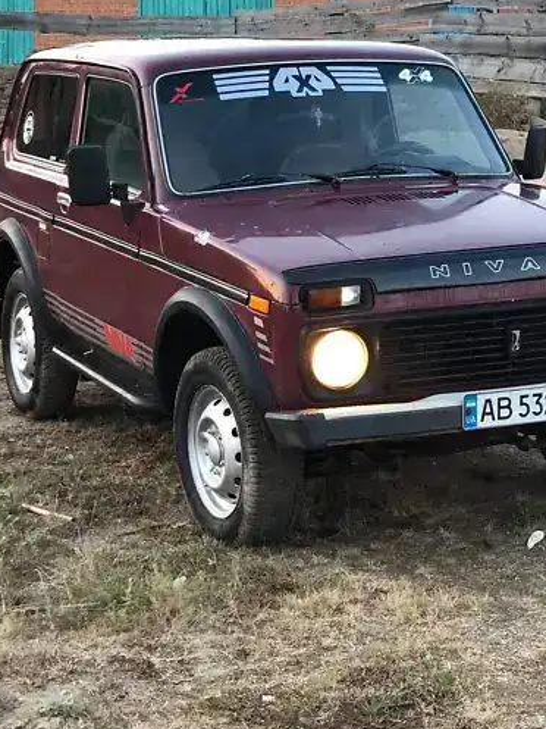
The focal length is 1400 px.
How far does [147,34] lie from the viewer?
2260 centimetres

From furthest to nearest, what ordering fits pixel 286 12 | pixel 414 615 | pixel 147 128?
pixel 286 12 > pixel 147 128 > pixel 414 615

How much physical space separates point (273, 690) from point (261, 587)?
30.0 inches

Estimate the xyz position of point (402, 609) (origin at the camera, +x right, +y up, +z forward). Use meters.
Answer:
(0.42, -0.78, 4.52)

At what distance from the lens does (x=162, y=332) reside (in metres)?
5.37

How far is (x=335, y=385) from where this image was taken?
183 inches

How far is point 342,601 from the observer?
4.60 metres

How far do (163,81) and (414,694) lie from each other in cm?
289

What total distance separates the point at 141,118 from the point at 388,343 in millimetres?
1681

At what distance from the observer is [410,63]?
20.0 ft

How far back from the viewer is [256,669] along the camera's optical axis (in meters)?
4.15

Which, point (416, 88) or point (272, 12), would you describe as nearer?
point (416, 88)

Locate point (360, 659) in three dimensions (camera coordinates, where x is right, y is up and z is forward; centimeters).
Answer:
(26, -87, 418)

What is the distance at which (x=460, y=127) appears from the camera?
6.06 meters

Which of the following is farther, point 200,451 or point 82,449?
point 82,449

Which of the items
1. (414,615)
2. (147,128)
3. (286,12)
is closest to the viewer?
(414,615)

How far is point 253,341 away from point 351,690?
1.31 m

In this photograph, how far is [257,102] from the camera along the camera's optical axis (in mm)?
5660

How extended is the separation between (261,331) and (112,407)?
2833 millimetres

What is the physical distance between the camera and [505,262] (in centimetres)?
475

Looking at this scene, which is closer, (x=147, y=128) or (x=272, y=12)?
(x=147, y=128)

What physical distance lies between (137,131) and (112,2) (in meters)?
22.2

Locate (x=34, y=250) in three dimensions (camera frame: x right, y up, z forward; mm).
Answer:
(-1172, 560, 6940)
